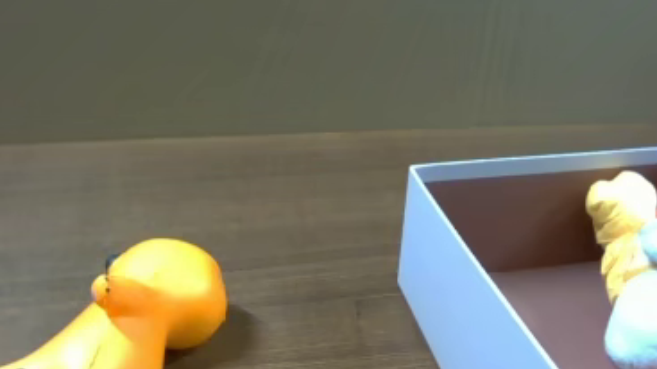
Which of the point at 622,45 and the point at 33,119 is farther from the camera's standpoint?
the point at 622,45

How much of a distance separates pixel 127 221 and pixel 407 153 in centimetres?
28.2

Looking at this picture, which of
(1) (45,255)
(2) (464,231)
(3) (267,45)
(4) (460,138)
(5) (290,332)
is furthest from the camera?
(4) (460,138)

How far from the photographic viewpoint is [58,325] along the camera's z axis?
1.185 ft

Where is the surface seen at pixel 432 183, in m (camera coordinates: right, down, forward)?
(0.066, 0.000, 0.368)

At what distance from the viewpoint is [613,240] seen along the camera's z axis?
0.367 metres

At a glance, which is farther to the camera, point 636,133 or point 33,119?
point 636,133

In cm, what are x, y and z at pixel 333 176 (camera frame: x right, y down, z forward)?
(0.5, -0.7, 55.0)

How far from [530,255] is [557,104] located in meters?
0.315

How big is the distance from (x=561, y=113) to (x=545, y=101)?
2.8 centimetres

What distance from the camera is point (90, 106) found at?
0.595 meters

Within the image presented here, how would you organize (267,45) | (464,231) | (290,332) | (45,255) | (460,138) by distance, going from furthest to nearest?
(460,138), (267,45), (45,255), (464,231), (290,332)

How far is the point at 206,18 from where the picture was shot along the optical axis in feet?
1.866

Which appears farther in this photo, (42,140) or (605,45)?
(605,45)

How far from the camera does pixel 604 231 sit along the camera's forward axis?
374 millimetres

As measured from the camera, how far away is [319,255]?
17.14 inches

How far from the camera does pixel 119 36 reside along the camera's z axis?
22.26 inches

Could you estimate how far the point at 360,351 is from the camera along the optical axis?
347 mm

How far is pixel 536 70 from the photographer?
645 millimetres

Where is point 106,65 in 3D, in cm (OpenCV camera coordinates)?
(-22.0, -11.8, 57.7)

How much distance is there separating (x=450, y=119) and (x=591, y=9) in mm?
186

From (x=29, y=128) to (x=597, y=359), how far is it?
1.824 feet

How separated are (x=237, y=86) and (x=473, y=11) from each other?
257mm
